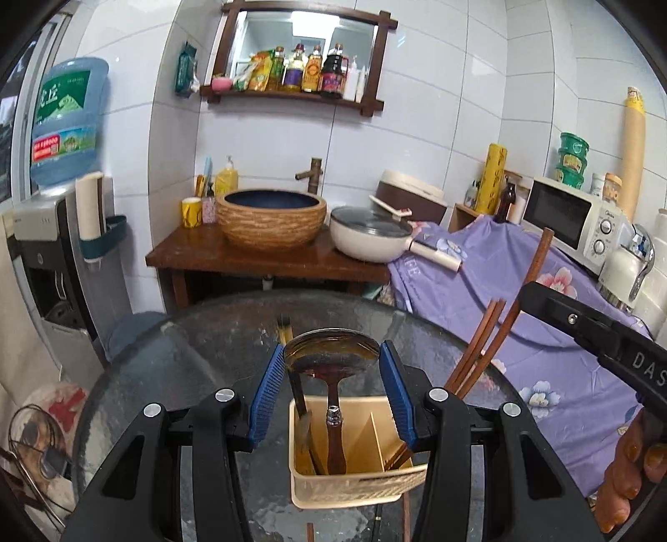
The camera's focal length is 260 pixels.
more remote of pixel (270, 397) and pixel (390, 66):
Pixel (390, 66).
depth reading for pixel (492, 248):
88cm.
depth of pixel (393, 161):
106cm.
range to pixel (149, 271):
74cm.
